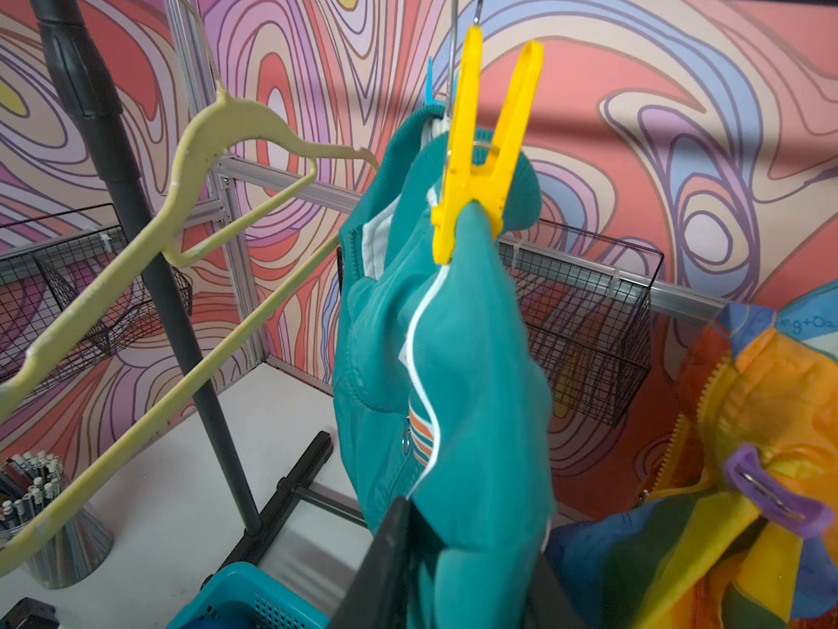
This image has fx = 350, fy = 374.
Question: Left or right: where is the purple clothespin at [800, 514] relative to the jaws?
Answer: right

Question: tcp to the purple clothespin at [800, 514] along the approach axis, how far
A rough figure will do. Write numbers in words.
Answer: fourteen millimetres

